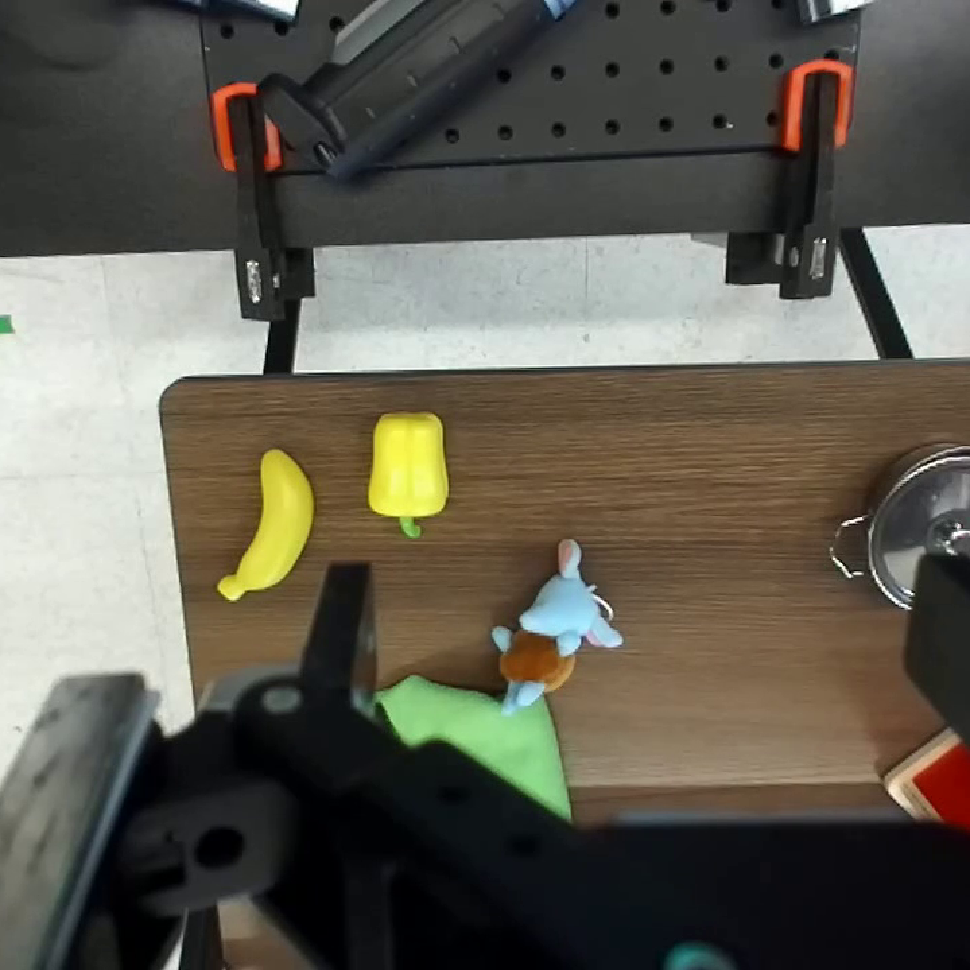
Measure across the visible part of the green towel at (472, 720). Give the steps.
Actual span ~ 12.0 cm
Edge pixels: (395, 684), (561, 763)
Apparent span = sqrt((561 - 395)**2 + (763 - 684)**2) = 184 px
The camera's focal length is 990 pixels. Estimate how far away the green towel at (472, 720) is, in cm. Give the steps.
Distance = focal length * actual span / apparent span = 990 * 12.0 / 184 = 64.6 cm
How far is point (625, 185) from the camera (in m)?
0.482
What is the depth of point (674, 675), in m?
0.642
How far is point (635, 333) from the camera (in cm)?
121.5
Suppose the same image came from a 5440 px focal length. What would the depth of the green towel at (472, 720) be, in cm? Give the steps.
Distance = focal length * actual span / apparent span = 5440 * 12.0 / 184 = 354.8 cm
